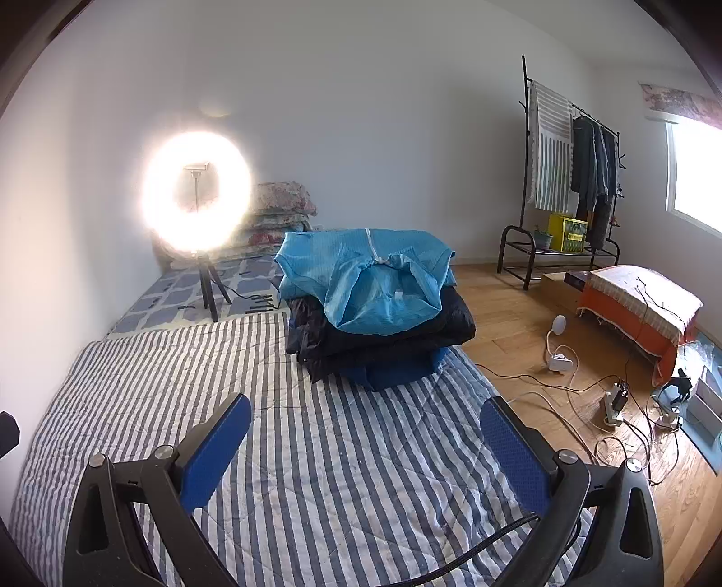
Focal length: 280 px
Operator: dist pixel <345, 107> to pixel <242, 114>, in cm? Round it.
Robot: 61
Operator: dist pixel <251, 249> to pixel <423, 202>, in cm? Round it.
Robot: 115
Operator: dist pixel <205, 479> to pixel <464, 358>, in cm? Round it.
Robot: 52
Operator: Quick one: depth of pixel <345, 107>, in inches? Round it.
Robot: 52
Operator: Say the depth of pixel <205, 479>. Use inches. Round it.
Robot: 3
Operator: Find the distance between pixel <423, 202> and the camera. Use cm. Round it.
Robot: 172
